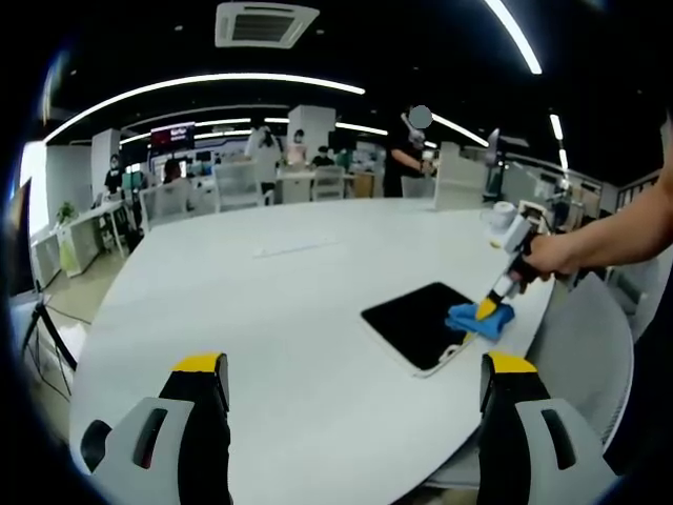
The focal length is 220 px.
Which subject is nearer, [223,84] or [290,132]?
[223,84]

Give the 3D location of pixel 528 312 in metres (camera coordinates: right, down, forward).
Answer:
(0.417, 0.129, 0.378)

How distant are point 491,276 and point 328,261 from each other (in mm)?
461

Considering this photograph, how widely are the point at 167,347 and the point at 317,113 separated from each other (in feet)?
19.71

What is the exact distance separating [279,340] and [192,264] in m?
0.38

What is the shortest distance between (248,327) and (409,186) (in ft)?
5.49

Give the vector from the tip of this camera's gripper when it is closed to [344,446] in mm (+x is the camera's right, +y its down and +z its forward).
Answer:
(-1, 148, 47)

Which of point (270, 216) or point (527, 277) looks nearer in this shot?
point (527, 277)

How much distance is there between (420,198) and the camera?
5.649ft

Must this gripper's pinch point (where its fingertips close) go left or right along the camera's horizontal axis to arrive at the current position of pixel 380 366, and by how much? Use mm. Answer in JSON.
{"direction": "right", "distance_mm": 47}

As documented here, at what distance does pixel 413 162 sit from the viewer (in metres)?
1.56

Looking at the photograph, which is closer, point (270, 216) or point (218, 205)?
point (270, 216)

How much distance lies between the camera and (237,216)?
0.94 metres

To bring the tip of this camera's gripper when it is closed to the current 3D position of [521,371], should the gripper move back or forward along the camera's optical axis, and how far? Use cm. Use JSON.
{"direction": "back", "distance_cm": 5.4}

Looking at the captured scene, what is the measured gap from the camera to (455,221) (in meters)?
1.08

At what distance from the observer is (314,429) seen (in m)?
0.19

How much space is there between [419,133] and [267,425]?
189.3 cm

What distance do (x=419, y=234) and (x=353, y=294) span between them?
1.601 feet

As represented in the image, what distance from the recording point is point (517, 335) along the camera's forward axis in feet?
1.05

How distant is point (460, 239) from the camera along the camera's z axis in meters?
0.81

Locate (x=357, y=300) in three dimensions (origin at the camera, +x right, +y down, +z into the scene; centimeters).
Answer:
(1.8, 8.3, 42.2)

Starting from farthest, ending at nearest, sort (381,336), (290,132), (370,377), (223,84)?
1. (290,132)
2. (223,84)
3. (381,336)
4. (370,377)

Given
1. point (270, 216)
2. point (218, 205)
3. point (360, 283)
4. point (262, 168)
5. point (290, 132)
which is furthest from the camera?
point (290, 132)

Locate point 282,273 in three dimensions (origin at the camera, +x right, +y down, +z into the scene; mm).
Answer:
(-151, 37, 499)

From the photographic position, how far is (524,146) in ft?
12.76

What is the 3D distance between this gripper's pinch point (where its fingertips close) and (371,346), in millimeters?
211

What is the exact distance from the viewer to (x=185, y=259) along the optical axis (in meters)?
0.52
